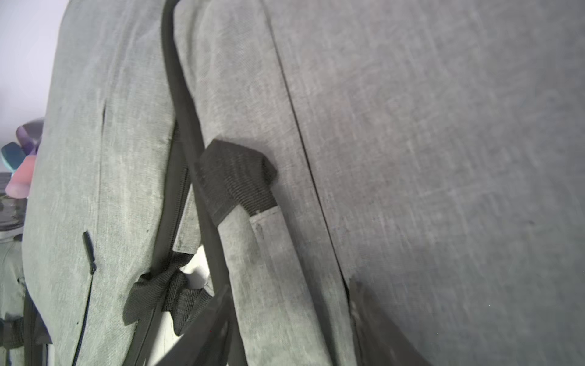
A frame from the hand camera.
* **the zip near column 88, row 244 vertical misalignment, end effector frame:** Down 47 millimetres
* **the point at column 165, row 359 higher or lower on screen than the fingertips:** Lower
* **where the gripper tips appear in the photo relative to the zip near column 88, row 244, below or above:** Below
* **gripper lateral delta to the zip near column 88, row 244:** Left 189 millimetres
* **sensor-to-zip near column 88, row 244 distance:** 191 millimetres
